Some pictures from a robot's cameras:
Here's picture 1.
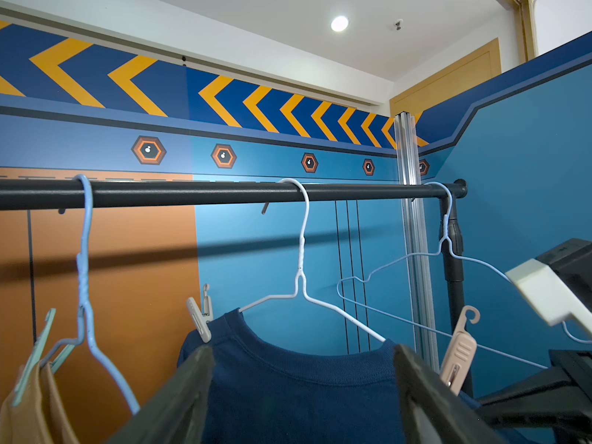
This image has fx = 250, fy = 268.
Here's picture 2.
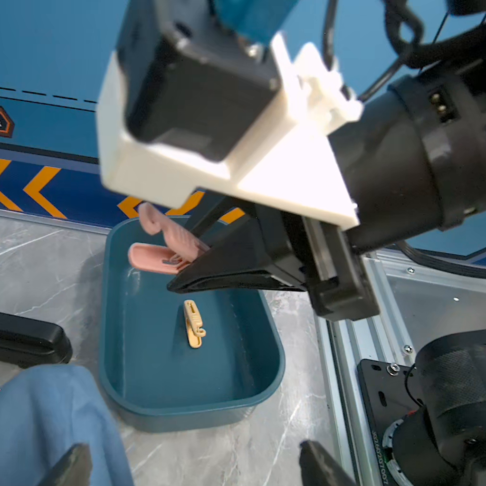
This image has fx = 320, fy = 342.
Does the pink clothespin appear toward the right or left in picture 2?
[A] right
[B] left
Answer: B
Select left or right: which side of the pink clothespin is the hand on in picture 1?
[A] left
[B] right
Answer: A
